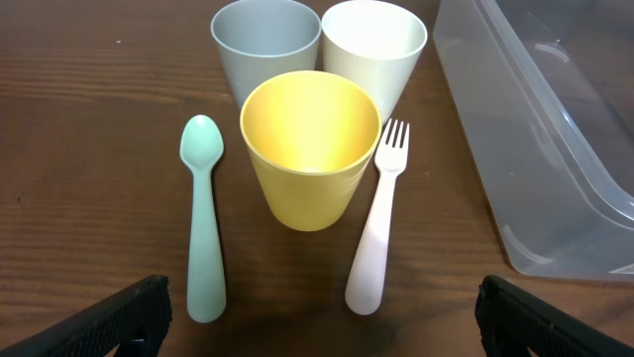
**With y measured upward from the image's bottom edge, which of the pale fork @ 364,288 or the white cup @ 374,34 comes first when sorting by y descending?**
The white cup

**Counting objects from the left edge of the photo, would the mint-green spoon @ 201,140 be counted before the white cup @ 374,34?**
Yes

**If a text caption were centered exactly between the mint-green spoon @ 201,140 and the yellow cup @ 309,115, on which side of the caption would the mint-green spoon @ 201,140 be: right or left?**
Left

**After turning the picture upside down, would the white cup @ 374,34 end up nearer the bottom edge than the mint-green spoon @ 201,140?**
Yes

